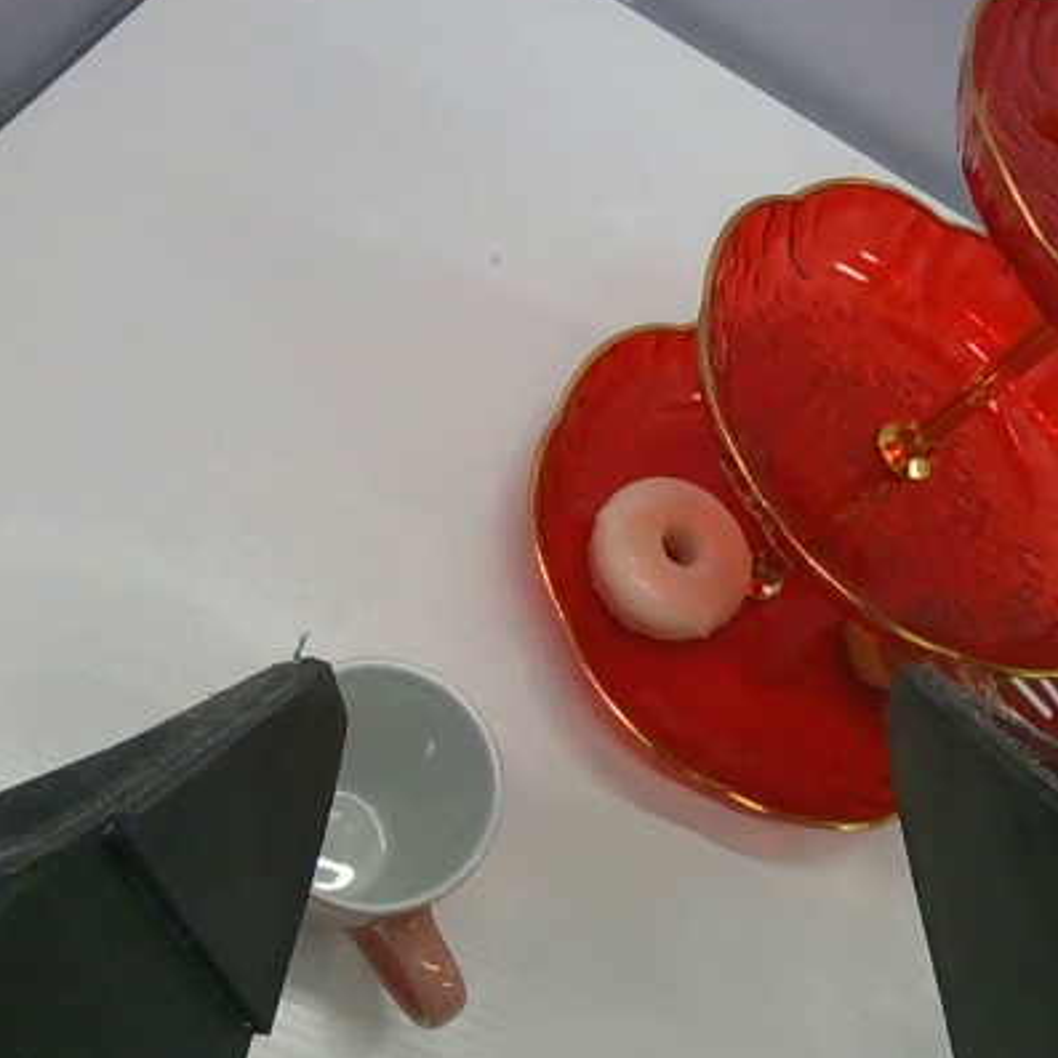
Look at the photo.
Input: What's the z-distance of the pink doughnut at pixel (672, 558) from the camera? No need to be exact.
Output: The camera is 44 cm from the pink doughnut at pixel (672, 558).
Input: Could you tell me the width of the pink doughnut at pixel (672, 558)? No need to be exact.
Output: The pink doughnut at pixel (672, 558): about 7 cm.
